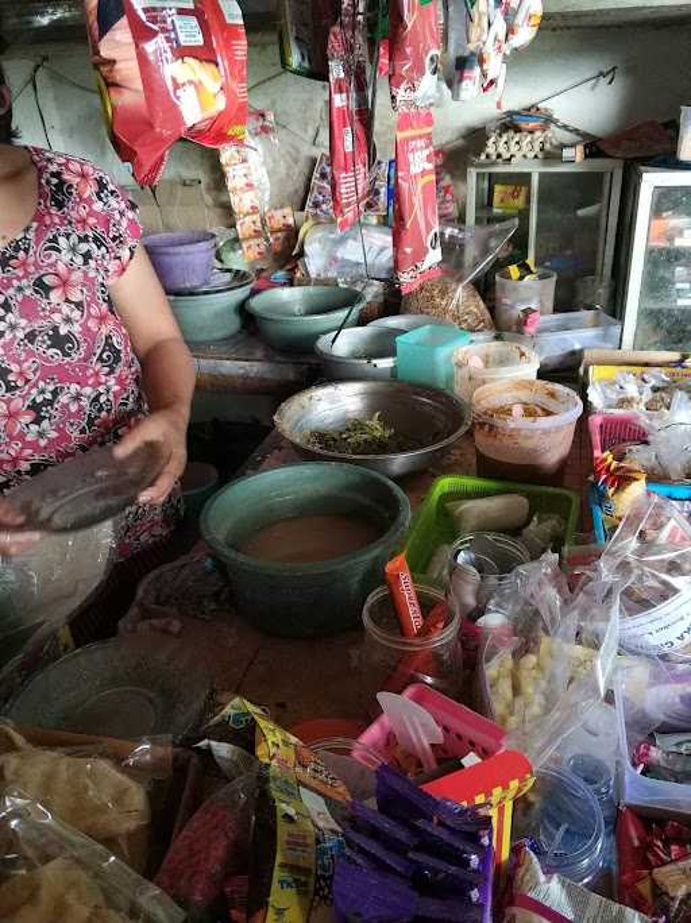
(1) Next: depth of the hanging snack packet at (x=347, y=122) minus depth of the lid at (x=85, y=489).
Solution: The hanging snack packet at (x=347, y=122) is 48 cm farther back.
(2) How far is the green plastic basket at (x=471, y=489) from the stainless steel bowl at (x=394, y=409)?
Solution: The distance is about 33 cm.
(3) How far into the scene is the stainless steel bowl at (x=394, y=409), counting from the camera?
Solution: It's about 175 cm away.
